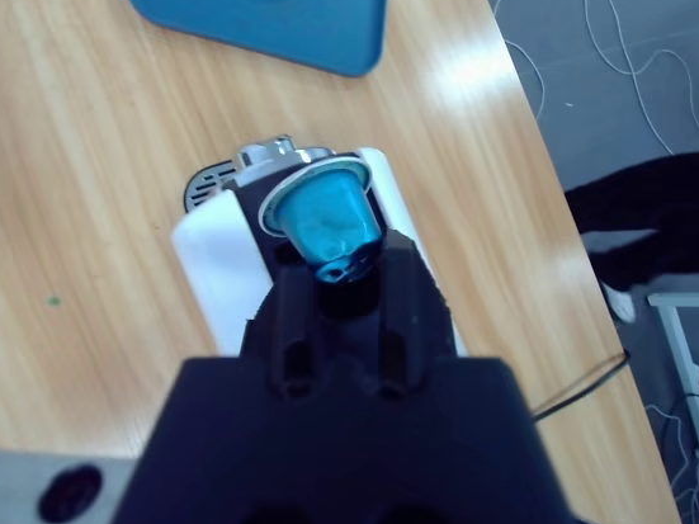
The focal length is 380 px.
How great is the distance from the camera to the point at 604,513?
0.429m

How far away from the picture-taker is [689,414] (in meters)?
1.555

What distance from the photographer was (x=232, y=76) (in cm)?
35.2

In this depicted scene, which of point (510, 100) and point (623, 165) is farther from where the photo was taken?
point (623, 165)

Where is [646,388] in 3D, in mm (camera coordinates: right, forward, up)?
(1193, 1492, -510)

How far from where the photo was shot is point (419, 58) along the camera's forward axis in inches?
16.36

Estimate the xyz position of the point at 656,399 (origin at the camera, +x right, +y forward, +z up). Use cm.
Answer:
(124.9, 150.6, -55.8)

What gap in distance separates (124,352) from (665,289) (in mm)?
1978

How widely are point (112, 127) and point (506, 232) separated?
0.400 m

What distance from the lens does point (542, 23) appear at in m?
1.517

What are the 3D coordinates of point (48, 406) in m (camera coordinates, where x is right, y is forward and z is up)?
(-0.229, 0.279, -0.110)

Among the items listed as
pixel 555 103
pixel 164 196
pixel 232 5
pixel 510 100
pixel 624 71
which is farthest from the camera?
pixel 624 71

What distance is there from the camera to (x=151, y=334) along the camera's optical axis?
30.7 cm

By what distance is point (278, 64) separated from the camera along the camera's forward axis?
1.202ft

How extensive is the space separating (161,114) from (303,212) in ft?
0.963

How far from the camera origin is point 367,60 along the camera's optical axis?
392 mm

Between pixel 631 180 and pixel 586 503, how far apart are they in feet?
3.251

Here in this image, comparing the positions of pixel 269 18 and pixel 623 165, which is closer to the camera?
pixel 269 18

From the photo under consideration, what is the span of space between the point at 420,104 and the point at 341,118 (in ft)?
0.304

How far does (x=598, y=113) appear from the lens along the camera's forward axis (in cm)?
156.5

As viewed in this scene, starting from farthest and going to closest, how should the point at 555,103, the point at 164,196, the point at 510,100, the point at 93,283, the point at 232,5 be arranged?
1. the point at 555,103
2. the point at 510,100
3. the point at 232,5
4. the point at 164,196
5. the point at 93,283

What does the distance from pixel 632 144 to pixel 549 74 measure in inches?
19.36

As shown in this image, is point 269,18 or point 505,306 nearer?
point 269,18
